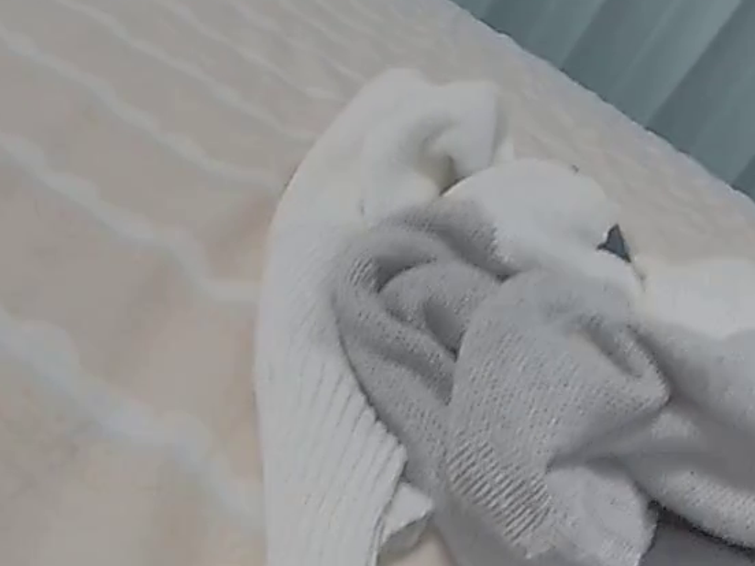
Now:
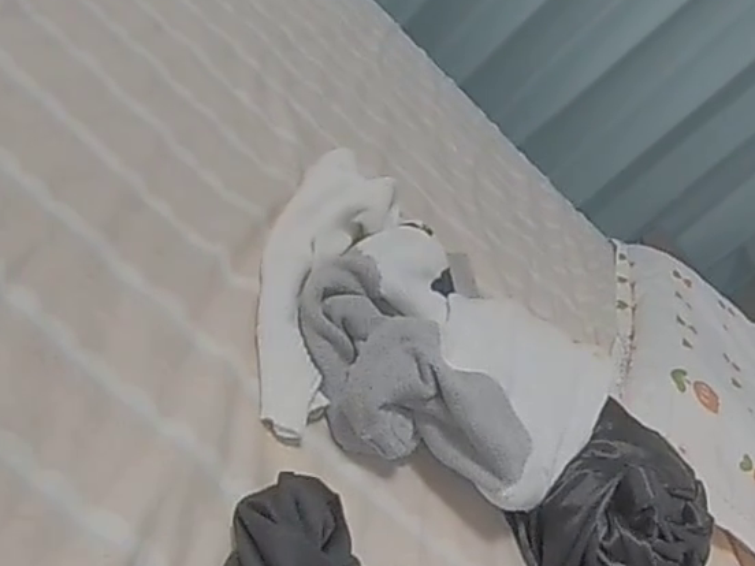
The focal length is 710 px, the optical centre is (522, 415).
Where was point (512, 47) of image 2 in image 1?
[606, 25]
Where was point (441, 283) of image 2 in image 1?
[611, 245]
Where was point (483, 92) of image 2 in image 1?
[587, 74]
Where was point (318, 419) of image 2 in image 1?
[410, 548]
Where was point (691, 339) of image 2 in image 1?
out of view
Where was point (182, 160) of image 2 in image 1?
[128, 120]
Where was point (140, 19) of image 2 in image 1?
out of view
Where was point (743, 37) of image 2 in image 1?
out of view
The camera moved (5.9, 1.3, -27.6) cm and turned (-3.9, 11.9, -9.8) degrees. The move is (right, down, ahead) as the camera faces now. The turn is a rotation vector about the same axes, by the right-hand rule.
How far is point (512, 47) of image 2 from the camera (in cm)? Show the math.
Match in image 1: (606, 25)
Lens distortion: too large to triangulate
Depth by eye ≈ 151.6 cm
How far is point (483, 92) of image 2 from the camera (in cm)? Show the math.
Match in image 1: (587, 74)
Lens distortion: too large to triangulate
Depth by eye ≈ 157.9 cm
